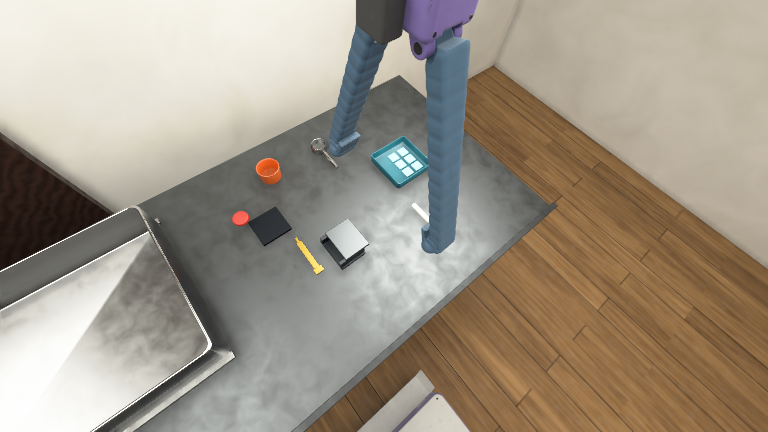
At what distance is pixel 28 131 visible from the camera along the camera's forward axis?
107.1 centimetres

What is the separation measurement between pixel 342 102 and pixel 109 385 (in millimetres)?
916

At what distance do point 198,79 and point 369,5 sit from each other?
1393 millimetres

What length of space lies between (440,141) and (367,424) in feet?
5.062

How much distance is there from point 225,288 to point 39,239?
3.430ft

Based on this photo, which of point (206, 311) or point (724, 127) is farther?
point (724, 127)

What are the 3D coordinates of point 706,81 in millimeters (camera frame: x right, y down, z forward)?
(1904, -794, 1871)

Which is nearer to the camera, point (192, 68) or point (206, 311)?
point (206, 311)

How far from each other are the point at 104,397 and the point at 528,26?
3.170 meters

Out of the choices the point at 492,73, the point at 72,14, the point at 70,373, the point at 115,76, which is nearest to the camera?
the point at 70,373

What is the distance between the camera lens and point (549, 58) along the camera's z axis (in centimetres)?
250.6

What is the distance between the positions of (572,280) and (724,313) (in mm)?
943

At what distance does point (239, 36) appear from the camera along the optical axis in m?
1.291

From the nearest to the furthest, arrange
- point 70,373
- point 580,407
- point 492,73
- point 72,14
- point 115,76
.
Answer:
point 70,373, point 72,14, point 115,76, point 580,407, point 492,73

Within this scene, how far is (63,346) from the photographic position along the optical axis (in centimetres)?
80.9

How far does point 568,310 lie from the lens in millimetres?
1897

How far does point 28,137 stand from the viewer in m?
1.082

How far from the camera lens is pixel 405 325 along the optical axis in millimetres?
902

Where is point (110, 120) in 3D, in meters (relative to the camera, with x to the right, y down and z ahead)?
(-1.042, -0.364, 1.208)

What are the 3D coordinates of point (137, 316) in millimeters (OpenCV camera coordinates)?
(-665, 271, 855)

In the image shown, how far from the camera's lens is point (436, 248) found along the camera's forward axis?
429mm

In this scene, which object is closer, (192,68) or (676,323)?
(192,68)

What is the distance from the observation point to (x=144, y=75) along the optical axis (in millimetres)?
1172
